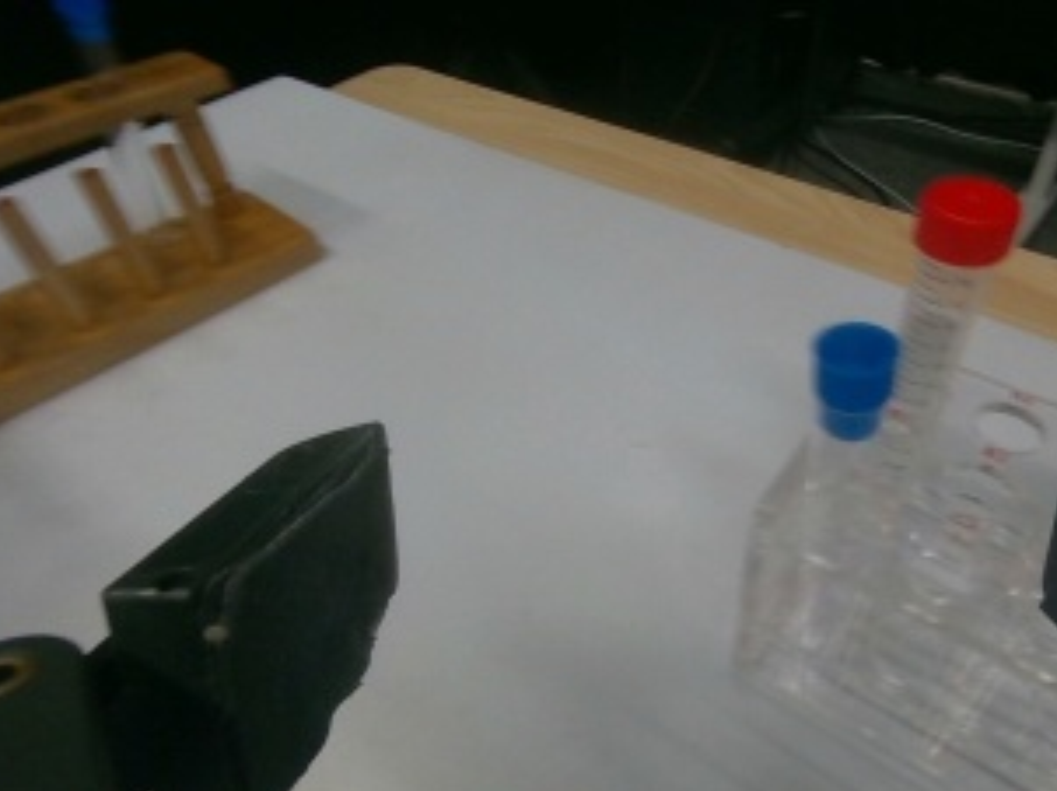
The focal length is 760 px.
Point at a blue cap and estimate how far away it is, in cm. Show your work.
Pixel: (859, 348)
Edges: (857, 323), (857, 439)
Span in pixels = 439 − 323 = 116 px
Actual span ≈ 2.3 cm
Depth = focal length × actual span / span in pixels = 760 × 2.3 / 116 = 15.1 cm
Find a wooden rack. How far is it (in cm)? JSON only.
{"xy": [19, 341], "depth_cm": 30.9}
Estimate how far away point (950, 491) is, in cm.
17.8
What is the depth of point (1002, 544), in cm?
16.8
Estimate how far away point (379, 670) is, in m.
0.22
